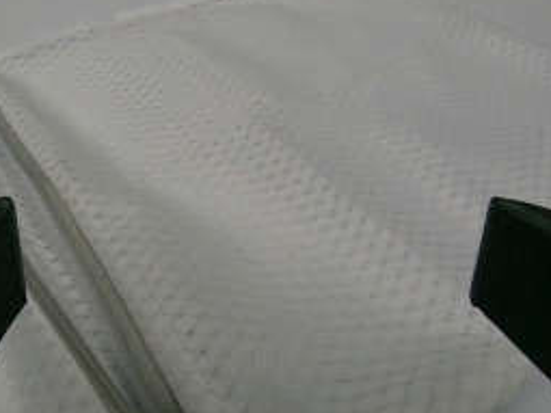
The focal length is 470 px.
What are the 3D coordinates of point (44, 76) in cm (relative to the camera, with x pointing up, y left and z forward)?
(7.3, 13.0, 24.6)

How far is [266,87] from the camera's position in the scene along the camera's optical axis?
25.1 cm

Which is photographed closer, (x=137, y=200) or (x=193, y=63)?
(x=137, y=200)

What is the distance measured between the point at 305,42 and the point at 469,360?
200 mm

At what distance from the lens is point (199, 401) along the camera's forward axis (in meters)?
0.139

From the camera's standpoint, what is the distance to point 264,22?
0.301 metres

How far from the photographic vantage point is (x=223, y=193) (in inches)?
7.82

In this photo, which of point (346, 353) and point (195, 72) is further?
point (195, 72)

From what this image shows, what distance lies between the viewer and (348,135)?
0.763ft

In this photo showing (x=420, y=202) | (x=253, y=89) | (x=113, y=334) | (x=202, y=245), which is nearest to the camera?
(x=113, y=334)

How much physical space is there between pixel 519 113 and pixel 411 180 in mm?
84

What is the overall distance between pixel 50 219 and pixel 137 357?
0.220 ft

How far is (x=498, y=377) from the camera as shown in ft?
0.520

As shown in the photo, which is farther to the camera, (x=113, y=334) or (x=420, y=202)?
(x=420, y=202)

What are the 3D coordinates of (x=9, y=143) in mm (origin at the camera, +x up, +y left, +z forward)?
(28, 120, 196)

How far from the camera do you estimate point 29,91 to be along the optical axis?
236 millimetres

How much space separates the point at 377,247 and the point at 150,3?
0.238 meters

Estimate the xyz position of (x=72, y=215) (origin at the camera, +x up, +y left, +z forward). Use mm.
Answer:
(-3, 77, 170)

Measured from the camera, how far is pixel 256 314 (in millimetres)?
161

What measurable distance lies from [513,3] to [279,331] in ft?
1.021

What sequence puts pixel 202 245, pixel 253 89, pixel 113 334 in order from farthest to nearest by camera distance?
pixel 253 89, pixel 202 245, pixel 113 334

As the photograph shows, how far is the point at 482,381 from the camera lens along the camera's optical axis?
157mm

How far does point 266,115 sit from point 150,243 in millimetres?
99
